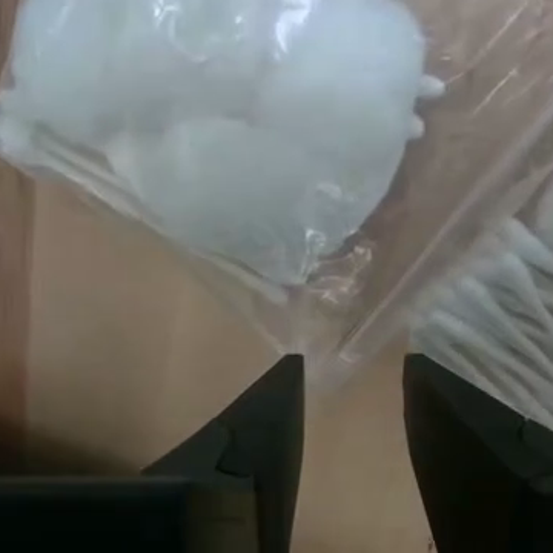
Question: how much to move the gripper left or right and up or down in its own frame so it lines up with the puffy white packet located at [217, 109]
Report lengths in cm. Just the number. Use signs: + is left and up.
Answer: 3.2, 5.3

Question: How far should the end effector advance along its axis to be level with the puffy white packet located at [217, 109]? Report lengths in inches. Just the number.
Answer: 0.7

